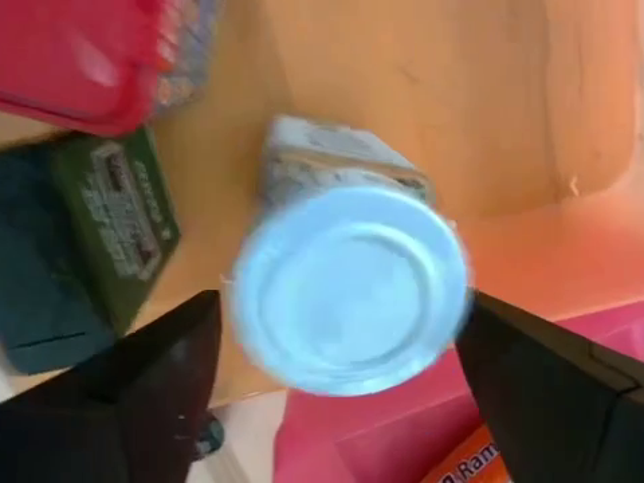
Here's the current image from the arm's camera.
Prompt: Find the depth of the spot at pixel (515, 28). (in centimeters)
Response: 17.2 cm

Prompt: How far off is the spot at pixel (408, 73) from whoever took this picture? (in centimeters)
Response: 17.4 cm

Prompt: What's the range from the camera to the spot at pixel (553, 43)? (in centimeters)
Response: 17.5 cm

Prompt: Where along the depth axis is the spot at pixel (311, 73), counting from the camera? (in centimeters)
Response: 17.1 cm

Prompt: What is the depth value of the spot at pixel (301, 404)? (in centimeters)
Response: 22.7 cm

Prompt: If you measured from the camera, would the spot at pixel (315, 332) or the spot at pixel (146, 171) be closer?
Response: the spot at pixel (315, 332)

